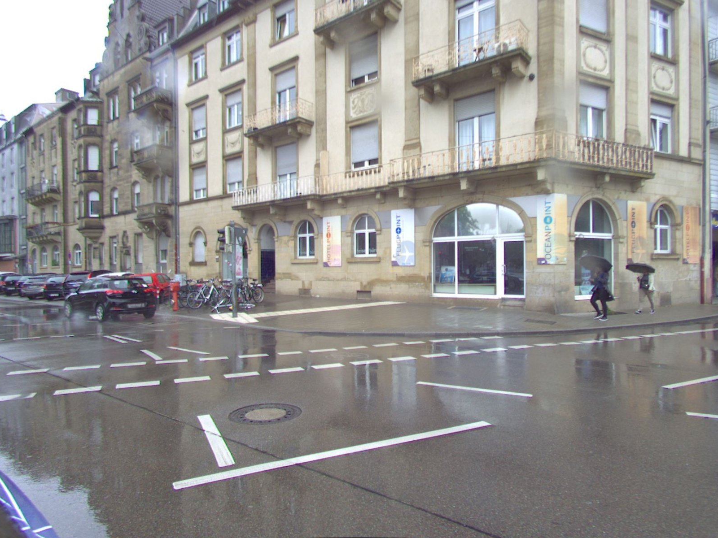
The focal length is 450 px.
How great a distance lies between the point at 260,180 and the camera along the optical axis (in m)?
23.5

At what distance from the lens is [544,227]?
1437 centimetres

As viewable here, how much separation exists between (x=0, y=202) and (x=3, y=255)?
294 inches

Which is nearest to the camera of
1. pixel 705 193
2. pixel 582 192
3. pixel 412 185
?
pixel 582 192

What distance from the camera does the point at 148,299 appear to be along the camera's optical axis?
1415 centimetres

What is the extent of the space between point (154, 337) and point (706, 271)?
21.0 m

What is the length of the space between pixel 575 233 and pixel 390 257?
22.7ft

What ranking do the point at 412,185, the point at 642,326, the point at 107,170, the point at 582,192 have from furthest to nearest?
the point at 107,170 → the point at 412,185 → the point at 582,192 → the point at 642,326

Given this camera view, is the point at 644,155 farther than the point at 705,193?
No

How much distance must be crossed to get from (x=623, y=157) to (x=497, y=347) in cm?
754

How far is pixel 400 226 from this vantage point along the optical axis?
17888mm

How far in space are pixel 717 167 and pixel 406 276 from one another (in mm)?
14145

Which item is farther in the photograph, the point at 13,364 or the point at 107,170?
the point at 107,170

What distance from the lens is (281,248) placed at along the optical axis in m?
22.5

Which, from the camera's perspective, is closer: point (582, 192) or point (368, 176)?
point (582, 192)

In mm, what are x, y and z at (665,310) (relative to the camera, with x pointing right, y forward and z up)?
(10572, 15388, -1410)

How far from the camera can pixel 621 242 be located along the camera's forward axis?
1570cm

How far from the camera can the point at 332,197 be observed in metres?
19.6

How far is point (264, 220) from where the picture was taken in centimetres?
2315

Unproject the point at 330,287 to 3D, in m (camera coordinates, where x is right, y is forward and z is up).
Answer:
(-1.28, 20.32, -0.80)

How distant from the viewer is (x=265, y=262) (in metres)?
24.0

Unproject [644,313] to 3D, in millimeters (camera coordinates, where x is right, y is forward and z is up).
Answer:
(9558, 14941, -1430)

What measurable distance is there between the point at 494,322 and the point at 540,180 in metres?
4.89
